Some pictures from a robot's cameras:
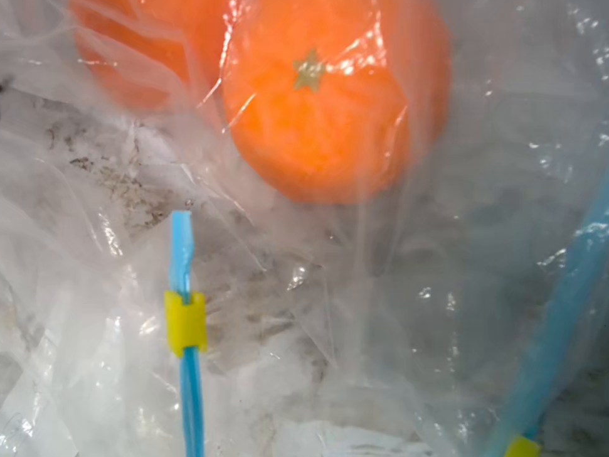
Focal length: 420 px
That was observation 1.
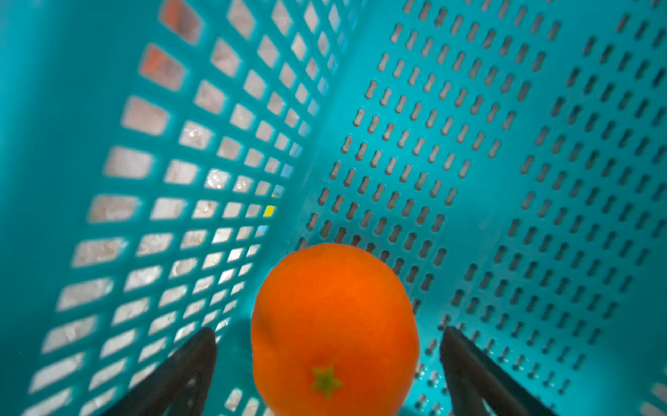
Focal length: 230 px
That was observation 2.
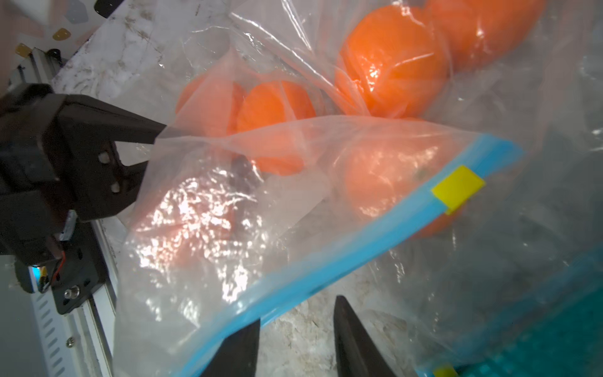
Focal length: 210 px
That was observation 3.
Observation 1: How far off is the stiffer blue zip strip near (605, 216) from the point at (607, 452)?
Around 0.077 m, point to point.

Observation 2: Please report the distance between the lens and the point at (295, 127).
The depth is 0.110 m.

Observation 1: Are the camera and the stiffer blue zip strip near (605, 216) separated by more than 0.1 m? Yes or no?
yes

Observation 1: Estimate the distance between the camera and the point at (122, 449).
0.185 m from the camera.

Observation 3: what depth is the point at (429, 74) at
0.129 m or so.

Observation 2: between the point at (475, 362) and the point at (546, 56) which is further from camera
The point at (546, 56).

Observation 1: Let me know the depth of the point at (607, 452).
Its depth is about 0.163 m.

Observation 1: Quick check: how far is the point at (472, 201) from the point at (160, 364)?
The distance is about 0.151 m.

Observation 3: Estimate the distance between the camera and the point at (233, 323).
Approximately 0.077 m.

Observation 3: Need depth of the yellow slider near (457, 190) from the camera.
Maybe 0.086 m.

